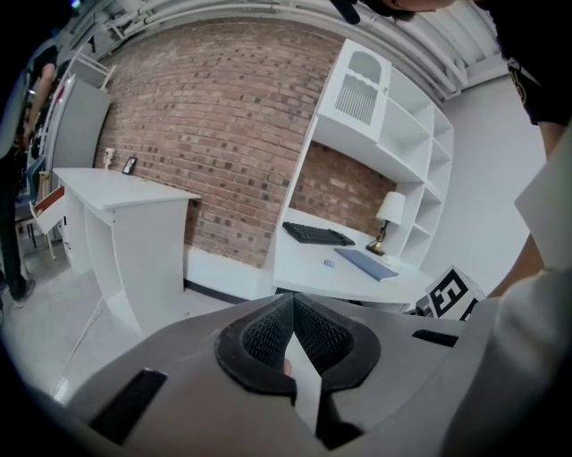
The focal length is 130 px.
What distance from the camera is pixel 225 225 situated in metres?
0.84

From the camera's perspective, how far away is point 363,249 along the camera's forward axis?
728 mm

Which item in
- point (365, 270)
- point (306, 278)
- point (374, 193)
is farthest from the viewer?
point (374, 193)

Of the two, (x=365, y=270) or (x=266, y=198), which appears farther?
(x=266, y=198)

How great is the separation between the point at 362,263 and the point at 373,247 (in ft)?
1.35

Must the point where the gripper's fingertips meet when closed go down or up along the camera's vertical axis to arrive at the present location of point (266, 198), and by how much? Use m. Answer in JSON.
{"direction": "up", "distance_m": 0.240}

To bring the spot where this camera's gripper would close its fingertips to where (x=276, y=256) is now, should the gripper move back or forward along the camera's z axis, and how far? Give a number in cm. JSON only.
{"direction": "forward", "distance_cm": 19.1}

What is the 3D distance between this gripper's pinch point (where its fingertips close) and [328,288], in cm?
15.1

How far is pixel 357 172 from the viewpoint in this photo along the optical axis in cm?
82.5

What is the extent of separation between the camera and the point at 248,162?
75.7 cm

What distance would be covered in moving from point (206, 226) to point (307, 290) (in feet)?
2.82

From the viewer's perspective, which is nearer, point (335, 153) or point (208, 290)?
point (335, 153)

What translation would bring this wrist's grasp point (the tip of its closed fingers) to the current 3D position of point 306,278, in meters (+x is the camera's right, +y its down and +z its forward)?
(0.020, 0.042, 0.140)

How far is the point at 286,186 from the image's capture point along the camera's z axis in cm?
81.6

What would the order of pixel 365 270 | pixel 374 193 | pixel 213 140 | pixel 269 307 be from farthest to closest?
pixel 374 193 > pixel 213 140 > pixel 365 270 > pixel 269 307

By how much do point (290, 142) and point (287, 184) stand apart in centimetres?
26.6

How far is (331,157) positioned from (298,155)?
0.21 meters

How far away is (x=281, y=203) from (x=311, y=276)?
2.099 ft

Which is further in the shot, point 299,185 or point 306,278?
point 299,185

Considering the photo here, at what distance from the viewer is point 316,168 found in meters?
0.80

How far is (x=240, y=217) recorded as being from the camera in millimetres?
838

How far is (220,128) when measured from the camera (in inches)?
26.91

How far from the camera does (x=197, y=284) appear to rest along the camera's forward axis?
0.87 metres

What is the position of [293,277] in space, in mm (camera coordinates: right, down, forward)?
(4, 90, 239)

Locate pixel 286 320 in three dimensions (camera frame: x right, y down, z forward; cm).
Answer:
(-0.4, 7.3, 9.4)

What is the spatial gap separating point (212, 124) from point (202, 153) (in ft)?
0.65

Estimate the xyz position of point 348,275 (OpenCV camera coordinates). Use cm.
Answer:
(14.3, 12.0, 31.8)
